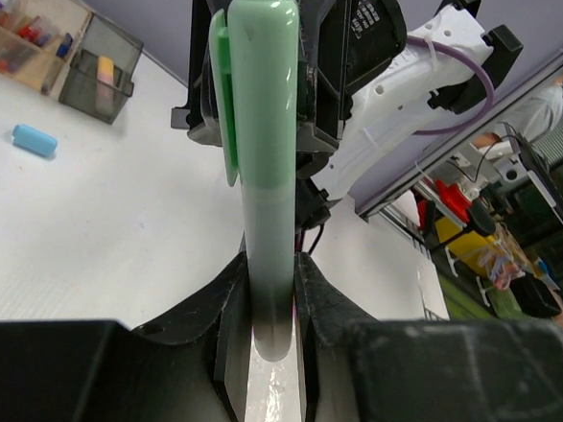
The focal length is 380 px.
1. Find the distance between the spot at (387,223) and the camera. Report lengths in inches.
It's 40.8 inches away.
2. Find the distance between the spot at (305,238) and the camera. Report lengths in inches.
It's 28.2 inches away.
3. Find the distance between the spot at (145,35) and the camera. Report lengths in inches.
It's 29.8 inches away.
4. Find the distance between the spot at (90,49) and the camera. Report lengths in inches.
It's 23.9 inches away.
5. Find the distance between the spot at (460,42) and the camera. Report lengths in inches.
It's 14.1 inches away.
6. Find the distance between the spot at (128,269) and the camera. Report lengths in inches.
It's 17.0 inches away.
